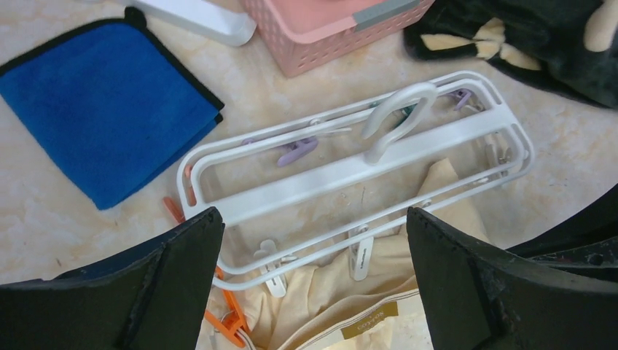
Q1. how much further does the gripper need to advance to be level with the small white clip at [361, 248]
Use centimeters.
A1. Approximately 6.0 centimeters.

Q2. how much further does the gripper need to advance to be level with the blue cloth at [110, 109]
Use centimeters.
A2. Approximately 15.9 centimeters.

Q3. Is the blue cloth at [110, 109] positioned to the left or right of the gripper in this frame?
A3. Left.

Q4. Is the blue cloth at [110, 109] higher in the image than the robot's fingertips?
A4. Yes.

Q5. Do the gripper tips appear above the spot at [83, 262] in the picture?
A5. Yes.

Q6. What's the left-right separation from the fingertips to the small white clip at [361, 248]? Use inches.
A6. Right: 1.8 inches.

